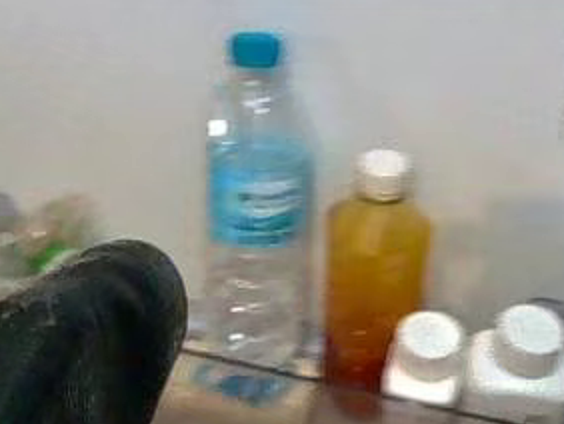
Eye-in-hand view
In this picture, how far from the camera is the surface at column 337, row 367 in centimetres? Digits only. 54.0
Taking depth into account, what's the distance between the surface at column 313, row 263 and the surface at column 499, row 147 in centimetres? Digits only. 14.0
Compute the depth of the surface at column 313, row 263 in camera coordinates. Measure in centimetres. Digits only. 53.2
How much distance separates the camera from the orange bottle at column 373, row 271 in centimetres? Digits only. 49.2
